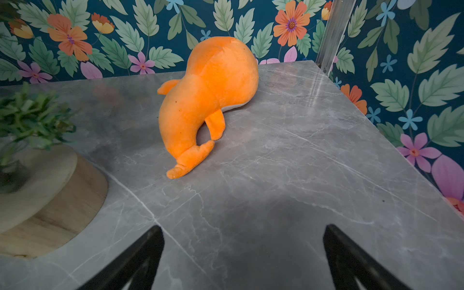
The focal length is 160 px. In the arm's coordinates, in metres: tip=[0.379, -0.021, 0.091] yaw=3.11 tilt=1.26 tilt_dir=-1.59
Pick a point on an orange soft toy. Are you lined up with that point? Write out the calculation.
Orange soft toy: pixel (216, 87)
Spot straight below the gripper: (243, 265)
Offset right in the image ≈ -0.034 m
Offset up in the image ≈ 0.181 m
Image right, in the arm's axes = (cos(yaw), sin(yaw)) = (cos(3.11), sin(3.11)) = (-1.000, 0.032)
Image up, in the arm's axes = (-sin(yaw), cos(yaw)) = (-0.032, -1.000)
Move = offset right × image right + offset up × image up = -0.034 × (-1.000, 0.032) + 0.181 × (-0.032, -1.000) = (0.028, -0.182) m
Target = tip + move = (0.379, -0.021) + (0.028, -0.182) = (0.407, -0.203) m
Length of the move = √(0.028² + (-0.182)²) = 0.184 m
Lined up (within 0.02 m)? 0.184 ≥ 0.02, so no
